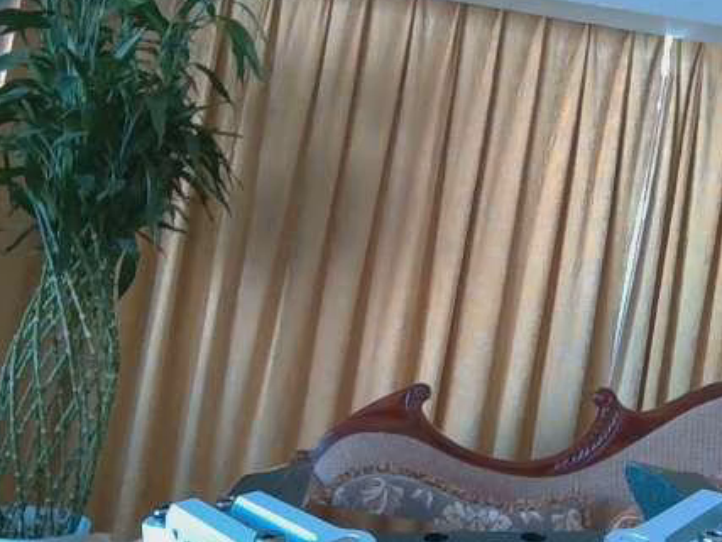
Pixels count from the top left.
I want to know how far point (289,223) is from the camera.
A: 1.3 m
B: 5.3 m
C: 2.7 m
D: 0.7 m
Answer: C
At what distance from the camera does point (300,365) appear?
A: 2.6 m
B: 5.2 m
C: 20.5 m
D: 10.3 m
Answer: A
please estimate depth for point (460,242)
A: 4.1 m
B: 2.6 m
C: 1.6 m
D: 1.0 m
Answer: B
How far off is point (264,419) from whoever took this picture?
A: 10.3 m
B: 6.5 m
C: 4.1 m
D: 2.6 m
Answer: D
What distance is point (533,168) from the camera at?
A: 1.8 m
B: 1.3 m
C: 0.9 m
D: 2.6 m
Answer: D
